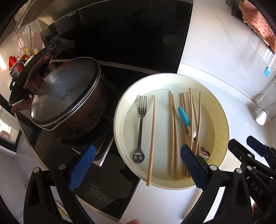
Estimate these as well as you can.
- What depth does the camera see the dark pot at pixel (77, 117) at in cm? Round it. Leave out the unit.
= 16
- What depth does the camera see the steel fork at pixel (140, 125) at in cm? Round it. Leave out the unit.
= 26
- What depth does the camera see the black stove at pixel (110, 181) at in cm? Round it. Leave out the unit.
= 22
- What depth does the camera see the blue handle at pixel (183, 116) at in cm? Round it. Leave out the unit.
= 25
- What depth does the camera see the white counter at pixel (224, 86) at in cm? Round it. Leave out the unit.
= 34
